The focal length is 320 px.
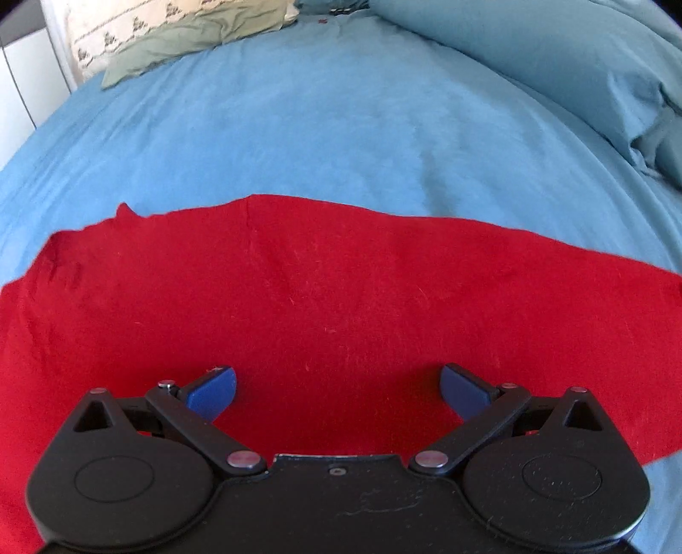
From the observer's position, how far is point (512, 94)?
0.271 meters

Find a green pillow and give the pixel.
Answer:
(192, 38)

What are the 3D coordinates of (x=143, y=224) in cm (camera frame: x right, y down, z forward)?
(-14.3, -5.4, 19.6)

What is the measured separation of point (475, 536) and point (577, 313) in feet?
0.469

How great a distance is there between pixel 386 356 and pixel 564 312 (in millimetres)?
98

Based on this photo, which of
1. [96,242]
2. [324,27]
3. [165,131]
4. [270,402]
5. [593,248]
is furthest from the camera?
[324,27]

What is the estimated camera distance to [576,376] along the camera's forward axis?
0.385 feet

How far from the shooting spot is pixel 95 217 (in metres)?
0.222

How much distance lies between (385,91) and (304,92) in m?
0.095

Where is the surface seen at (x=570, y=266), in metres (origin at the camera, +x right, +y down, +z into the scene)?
(0.136, -0.018, 0.148)

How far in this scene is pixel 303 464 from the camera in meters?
0.061

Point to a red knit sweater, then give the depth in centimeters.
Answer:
(333, 298), 15.0 centimeters

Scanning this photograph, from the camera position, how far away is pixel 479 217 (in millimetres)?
180

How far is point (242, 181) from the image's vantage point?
0.219 m

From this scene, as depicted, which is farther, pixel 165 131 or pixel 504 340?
pixel 165 131

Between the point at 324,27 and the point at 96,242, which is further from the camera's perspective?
the point at 324,27

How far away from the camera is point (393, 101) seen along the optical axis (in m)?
0.276

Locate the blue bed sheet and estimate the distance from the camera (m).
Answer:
(323,127), 0.254 m

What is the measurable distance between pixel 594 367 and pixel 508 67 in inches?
15.95

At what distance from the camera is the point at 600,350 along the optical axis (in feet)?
0.391
